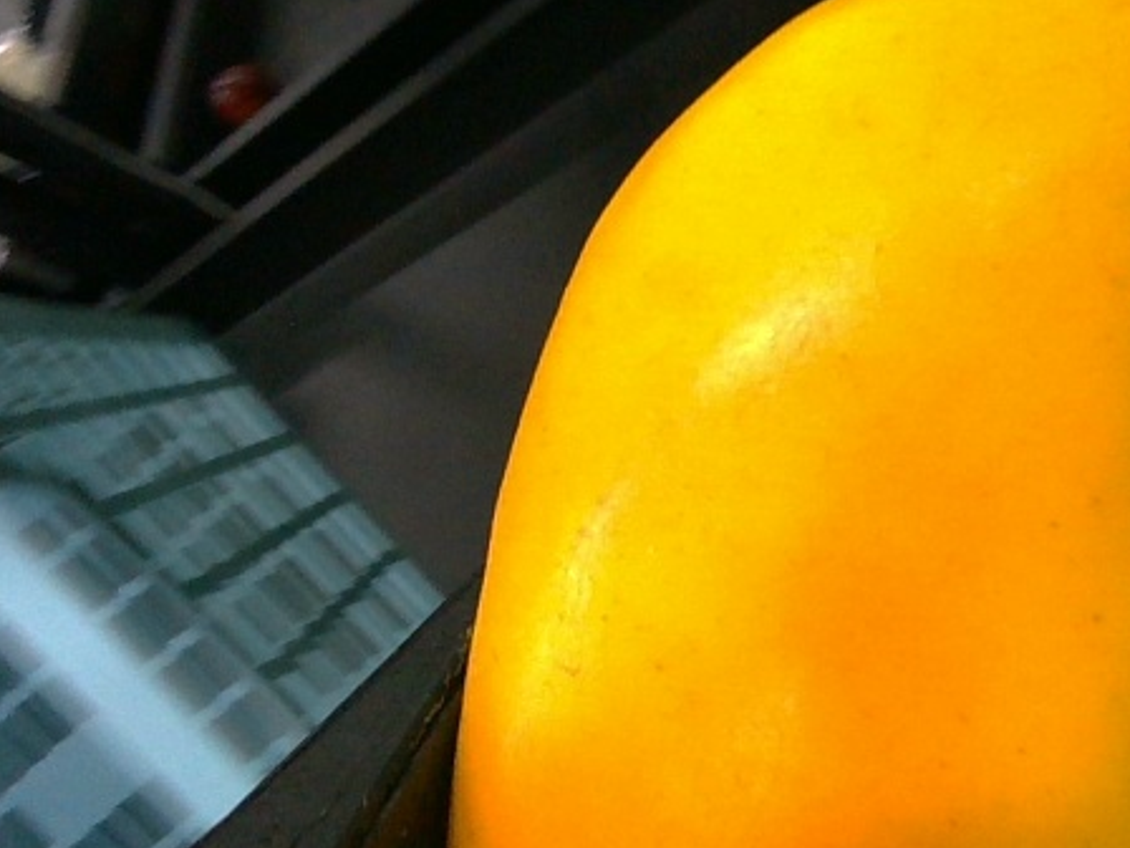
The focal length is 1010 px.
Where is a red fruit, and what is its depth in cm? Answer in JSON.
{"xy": [240, 89], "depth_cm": 94.6}
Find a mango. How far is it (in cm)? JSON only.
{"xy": [868, 657], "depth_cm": 6.1}
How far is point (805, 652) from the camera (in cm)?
6.1
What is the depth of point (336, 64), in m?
0.732
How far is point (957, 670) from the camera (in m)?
0.060
